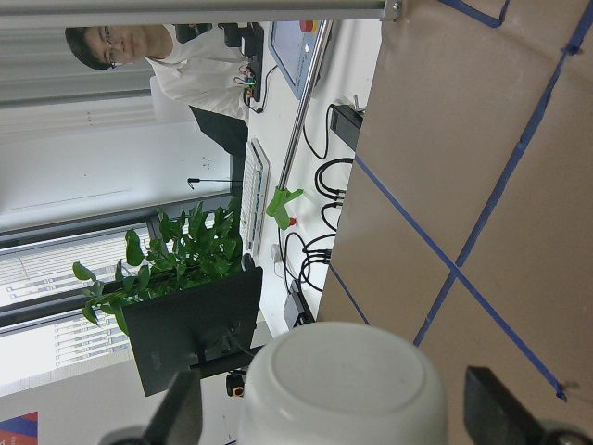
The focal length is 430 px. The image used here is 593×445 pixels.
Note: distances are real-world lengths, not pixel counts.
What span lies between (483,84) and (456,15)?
0.249 ft

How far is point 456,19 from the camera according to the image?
0.422 meters

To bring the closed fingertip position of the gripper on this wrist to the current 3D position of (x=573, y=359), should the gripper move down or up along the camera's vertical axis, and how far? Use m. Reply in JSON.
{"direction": "down", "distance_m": 0.063}

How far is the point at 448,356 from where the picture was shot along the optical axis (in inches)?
21.12

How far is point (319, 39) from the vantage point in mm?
734

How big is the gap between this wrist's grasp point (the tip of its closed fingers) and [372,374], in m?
0.043

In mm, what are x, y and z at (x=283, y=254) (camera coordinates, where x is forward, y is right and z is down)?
(1250, -45, 93)

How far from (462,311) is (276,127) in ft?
2.455

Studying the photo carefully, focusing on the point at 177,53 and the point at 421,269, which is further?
the point at 177,53

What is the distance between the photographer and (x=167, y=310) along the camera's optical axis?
94.0 centimetres

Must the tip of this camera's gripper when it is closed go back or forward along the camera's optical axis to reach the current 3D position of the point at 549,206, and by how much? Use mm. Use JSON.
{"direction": "forward", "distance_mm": 210}

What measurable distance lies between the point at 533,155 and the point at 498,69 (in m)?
0.086

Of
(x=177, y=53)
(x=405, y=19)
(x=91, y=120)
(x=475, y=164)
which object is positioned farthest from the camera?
(x=91, y=120)

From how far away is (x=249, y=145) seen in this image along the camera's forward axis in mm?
1294

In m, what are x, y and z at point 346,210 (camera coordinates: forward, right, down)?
(0.702, 0.079, -0.019)

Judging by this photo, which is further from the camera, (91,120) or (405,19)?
(91,120)

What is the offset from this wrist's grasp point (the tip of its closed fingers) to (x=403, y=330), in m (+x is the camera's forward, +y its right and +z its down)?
(0.458, 0.139, 0.097)

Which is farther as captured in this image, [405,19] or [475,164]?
[405,19]

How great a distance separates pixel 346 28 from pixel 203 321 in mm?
712

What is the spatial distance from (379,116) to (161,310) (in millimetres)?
635

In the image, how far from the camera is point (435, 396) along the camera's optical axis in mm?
118

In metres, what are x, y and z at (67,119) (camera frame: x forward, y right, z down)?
(3.221, -1.732, -0.775)

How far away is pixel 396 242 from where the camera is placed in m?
0.592

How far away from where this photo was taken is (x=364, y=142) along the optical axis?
61.4cm

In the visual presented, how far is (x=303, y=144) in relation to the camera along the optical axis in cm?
98.3

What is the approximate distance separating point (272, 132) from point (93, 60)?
622 millimetres

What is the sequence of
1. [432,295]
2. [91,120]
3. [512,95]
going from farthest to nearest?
[91,120] → [432,295] → [512,95]
